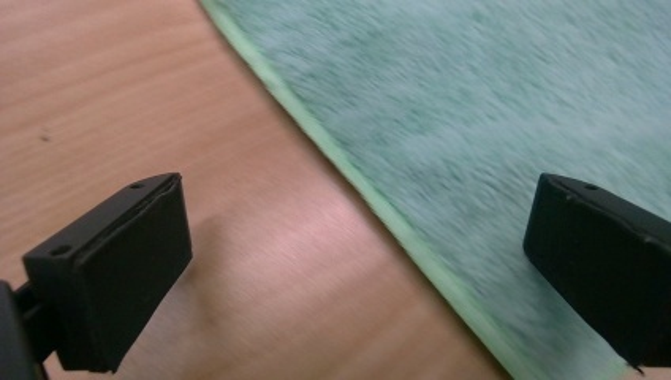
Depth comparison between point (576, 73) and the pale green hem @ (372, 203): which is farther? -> point (576, 73)
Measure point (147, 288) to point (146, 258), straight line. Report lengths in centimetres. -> 0.6 centimetres
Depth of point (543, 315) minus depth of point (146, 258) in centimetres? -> 2.8 centimetres
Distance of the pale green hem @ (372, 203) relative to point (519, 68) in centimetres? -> 8.2 centimetres
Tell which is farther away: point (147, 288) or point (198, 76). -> point (198, 76)
